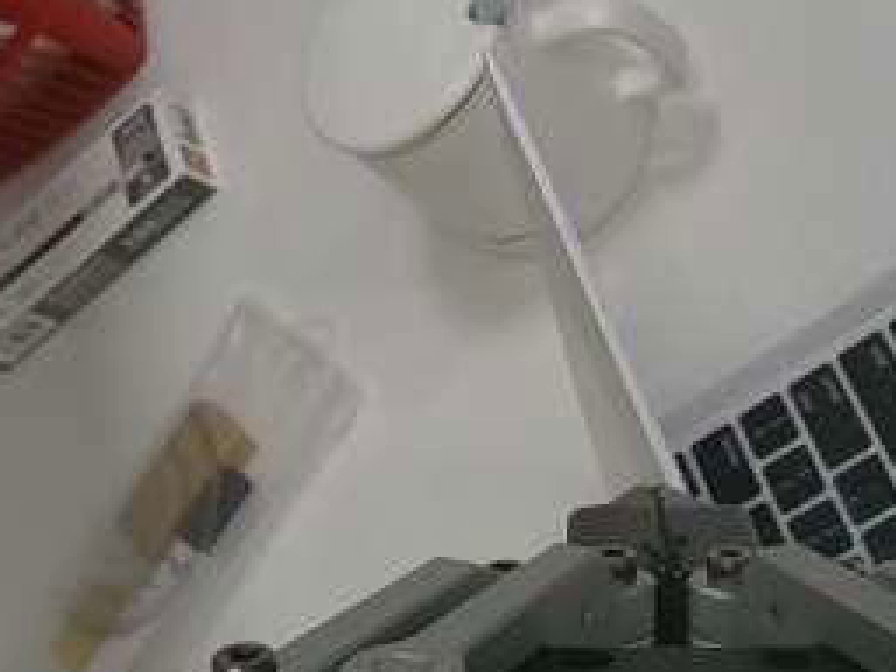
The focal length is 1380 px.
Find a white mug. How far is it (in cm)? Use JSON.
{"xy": [397, 54], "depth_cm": 44.5}
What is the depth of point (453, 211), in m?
0.482
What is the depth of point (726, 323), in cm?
45.7
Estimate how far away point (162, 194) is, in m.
0.607
